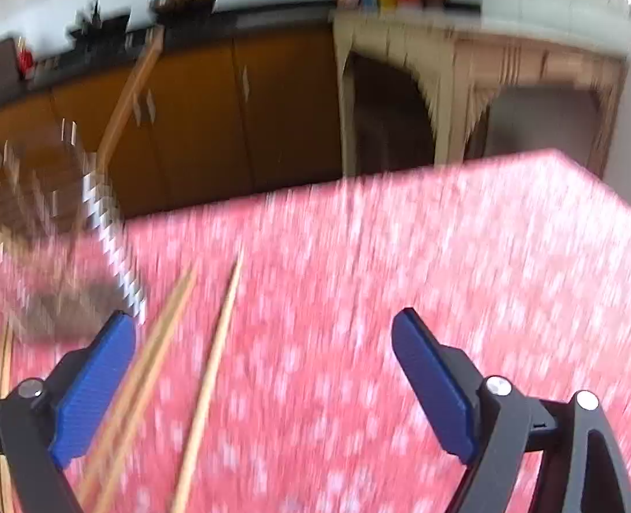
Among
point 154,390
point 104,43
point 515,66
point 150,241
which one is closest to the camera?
point 154,390

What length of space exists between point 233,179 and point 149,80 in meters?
0.55

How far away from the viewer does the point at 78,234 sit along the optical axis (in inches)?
8.88

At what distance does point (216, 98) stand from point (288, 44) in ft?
1.12

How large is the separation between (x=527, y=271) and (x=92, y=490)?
1.300 ft

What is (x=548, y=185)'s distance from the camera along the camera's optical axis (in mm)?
425

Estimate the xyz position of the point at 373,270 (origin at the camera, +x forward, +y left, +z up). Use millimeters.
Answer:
(318, -52, -13)

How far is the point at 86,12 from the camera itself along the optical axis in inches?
46.04

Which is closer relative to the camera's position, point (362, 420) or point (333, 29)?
point (362, 420)

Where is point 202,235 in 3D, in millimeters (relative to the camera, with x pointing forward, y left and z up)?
(362, 119, 22)

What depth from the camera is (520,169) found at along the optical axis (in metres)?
0.46

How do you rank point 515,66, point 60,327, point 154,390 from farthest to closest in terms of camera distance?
1. point 515,66
2. point 60,327
3. point 154,390

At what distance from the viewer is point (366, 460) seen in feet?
0.62

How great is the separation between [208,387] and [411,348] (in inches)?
6.66

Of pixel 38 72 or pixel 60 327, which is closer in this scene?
pixel 60 327

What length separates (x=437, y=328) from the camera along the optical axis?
264 mm

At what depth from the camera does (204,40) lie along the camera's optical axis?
1053 mm

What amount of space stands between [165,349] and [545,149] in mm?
1564

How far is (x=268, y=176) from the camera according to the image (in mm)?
1493

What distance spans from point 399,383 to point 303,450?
0.08 m

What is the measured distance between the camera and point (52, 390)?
6.4cm

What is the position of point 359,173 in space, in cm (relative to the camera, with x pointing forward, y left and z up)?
(143.5, -18.4, 33.6)

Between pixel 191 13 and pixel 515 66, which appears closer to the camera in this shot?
pixel 515 66
